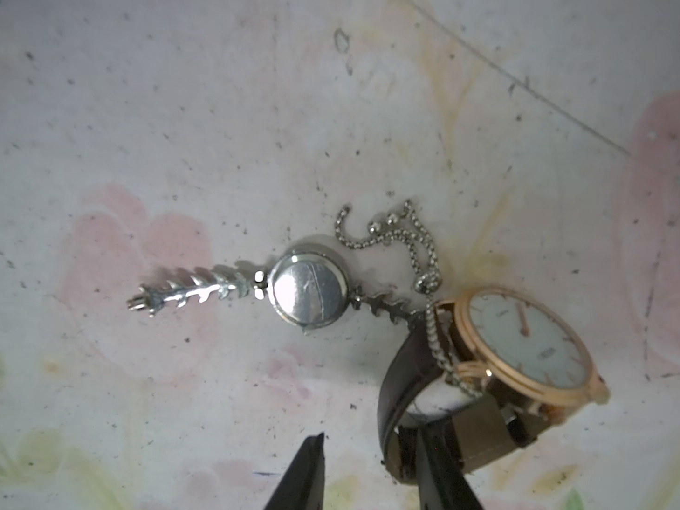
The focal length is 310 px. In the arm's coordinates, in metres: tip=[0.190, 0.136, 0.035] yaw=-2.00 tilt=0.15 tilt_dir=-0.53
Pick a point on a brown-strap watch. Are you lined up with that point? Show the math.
Brown-strap watch: at (522, 362)
Spot straight below the gripper: (368, 394)
Gap right in the picture ~ 0.038 m
Gap up in the picture ~ 0.035 m
Picture right, in the arm's axes = (cos(yaw), sin(yaw)) = (cos(-2.00), sin(-2.00)) = (-0.416, -0.909)
Picture up, in the arm's axes = (-sin(yaw), cos(yaw)) = (0.909, -0.416)
Move = gap right * picture right + gap up * picture up = 0.038 * (-0.416, -0.909) + 0.035 * (0.909, -0.416) = (0.016, -0.049) m
Target = tip + move = (0.190, 0.136) + (0.016, -0.049) = (0.206, 0.087) m
Length of the move = sqrt(0.016**2 + (-0.049)**2) = 0.052 m
Lined up (within 0.02 m)? 0.052 >= 0.02, so no
